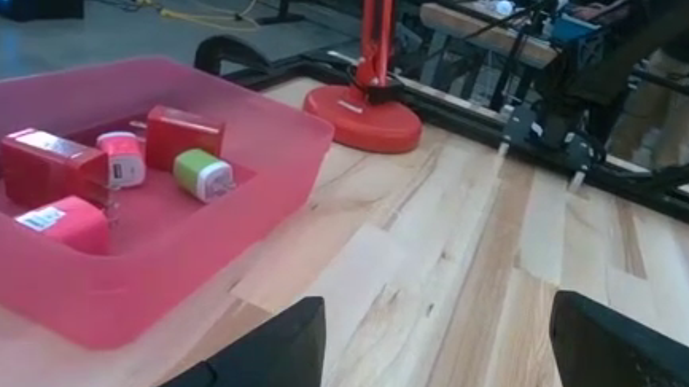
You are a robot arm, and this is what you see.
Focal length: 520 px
Question: Depth to pixel (435, 50), please.
Answer: From where the picture was taken, pixel (435, 50) is about 2691 millimeters away.

Question: Estimate the camera's range to pixel (368, 287).
Answer: From the viewpoint of this photo, pixel (368, 287) is 375 millimeters away.

Question: Farther one, pixel (492, 207) or pixel (330, 7)?
Answer: Measured from the camera, the farther of pixel (492, 207) and pixel (330, 7) is pixel (330, 7).

Question: Report the depth value at pixel (124, 368).
Answer: In this image, the depth of pixel (124, 368) is roughly 270 millimeters.

